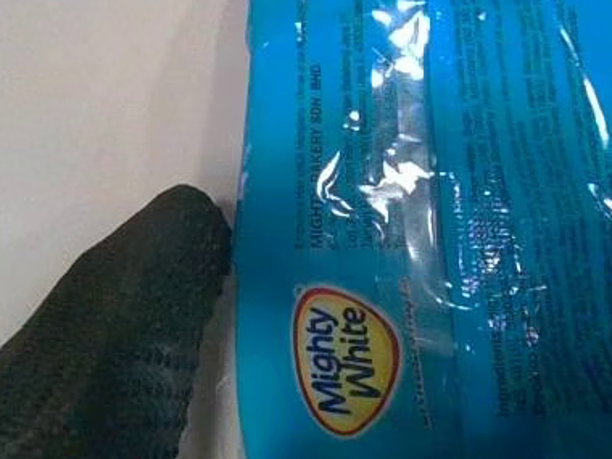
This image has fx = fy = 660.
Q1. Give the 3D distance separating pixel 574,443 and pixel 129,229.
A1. Roughly 2.6in in a straight line.

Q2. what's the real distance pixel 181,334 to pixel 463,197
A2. 1.8in or so.

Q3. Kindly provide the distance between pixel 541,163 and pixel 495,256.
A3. About 0.7in apart.

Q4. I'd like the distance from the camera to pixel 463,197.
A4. About 3.9in from the camera.

